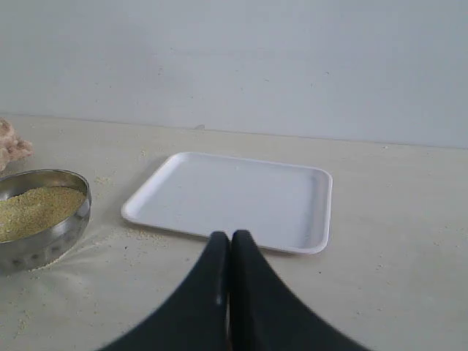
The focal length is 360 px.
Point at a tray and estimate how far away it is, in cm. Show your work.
Pixel: (199, 194)
Edges: (139, 188), (329, 213)
Size in the image = √((329 - 139)² + (213 - 188)²) = 192 px
True size ≈ 26.6 cm
Distance = focal length × true size / size in the image = 360 × 26.6 / 192 = 49.9 cm
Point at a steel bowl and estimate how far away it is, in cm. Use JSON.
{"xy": [30, 252], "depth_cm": 35.4}
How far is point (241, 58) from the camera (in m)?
0.64
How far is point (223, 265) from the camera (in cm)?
9.2
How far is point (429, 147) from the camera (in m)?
0.65
